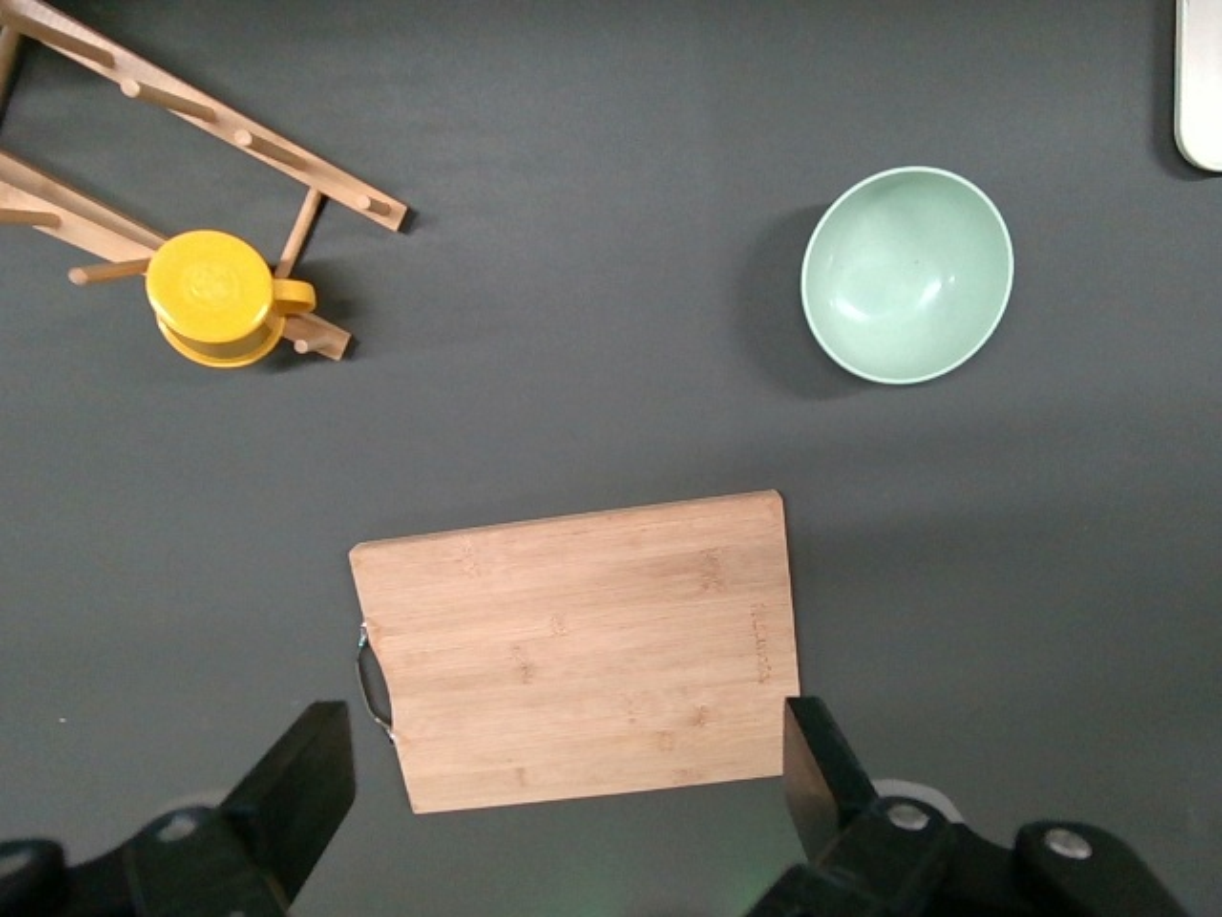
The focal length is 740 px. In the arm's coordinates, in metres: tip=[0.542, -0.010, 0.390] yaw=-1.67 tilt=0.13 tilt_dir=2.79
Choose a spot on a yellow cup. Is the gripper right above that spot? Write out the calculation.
Yellow cup: at (218, 300)
Spot straight below the gripper: (619, 437)
Gap right in the image ≈ -0.231 m
Gap up in the image ≈ 0.105 m
Image right, in the arm's axes = (cos(yaw), sin(yaw)) = (cos(-1.67), sin(-1.67)) = (-0.099, -0.995)
Image up, in the arm's axes = (-sin(yaw), cos(yaw)) = (0.995, -0.099)
Move = gap right * image right + gap up * image up = -0.231 * (-0.099, -0.995) + 0.105 * (0.995, -0.099) = (0.127, 0.219) m
Goal = tip + move = (0.542, -0.010) + (0.127, 0.219) = (0.669, 0.209) m
Length of the move = sqrt(0.127^2 + 0.219^2) = 0.253 m
Lined up (within 0.02 m)? 0.253 >= 0.02, so no
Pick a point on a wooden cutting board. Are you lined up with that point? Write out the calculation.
Wooden cutting board: at (596, 654)
Spot straight below the gripper: (619, 437)
Gap right in the image ≈ -0.021 m
Gap up in the image ≈ -0.170 m
Image right, in the arm's axes = (cos(yaw), sin(yaw)) = (cos(-1.67), sin(-1.67)) = (-0.099, -0.995)
Image up, in the arm's axes = (-sin(yaw), cos(yaw)) = (0.995, -0.099)
Move = gap right * image right + gap up * image up = -0.021 * (-0.099, -0.995) + (-0.170) * (0.995, -0.099) = (-0.167, 0.038) m
Goal = tip + move = (0.542, -0.010) + (-0.167, 0.038) = (0.375, 0.028) m
Length of the move = sqrt((-0.167)^2 + 0.038^2) = 0.171 m
Lined up (within 0.02 m)? 0.171 >= 0.02, so no
